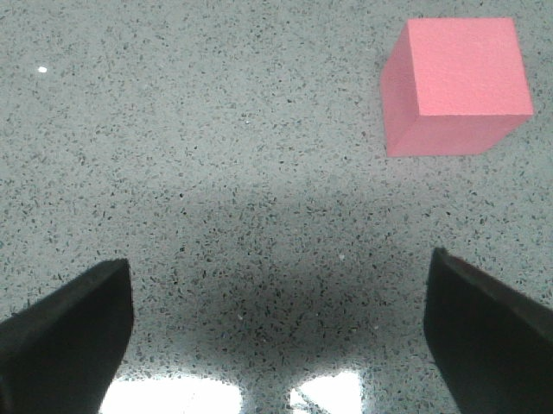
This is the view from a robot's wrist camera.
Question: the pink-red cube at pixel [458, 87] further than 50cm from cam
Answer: no

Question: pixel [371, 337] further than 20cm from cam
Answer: yes

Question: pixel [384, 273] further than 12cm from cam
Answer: yes

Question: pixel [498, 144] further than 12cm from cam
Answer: yes

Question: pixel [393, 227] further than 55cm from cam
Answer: no

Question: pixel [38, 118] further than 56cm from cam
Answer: no

